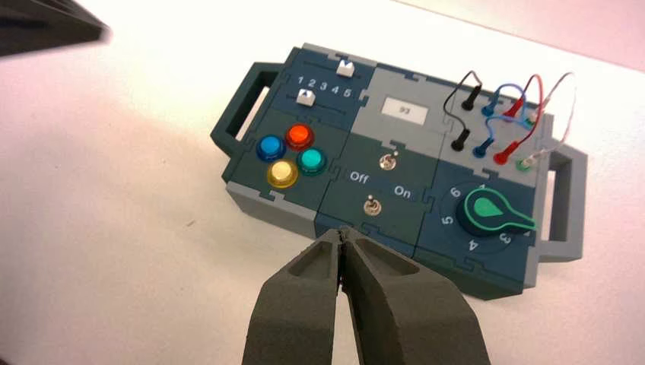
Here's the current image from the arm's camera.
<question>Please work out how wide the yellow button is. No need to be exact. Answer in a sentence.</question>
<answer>Width-wise, the yellow button comes in at 32 mm.</answer>
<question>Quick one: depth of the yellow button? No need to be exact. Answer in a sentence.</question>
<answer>The camera is separated from the yellow button by 337 mm.</answer>
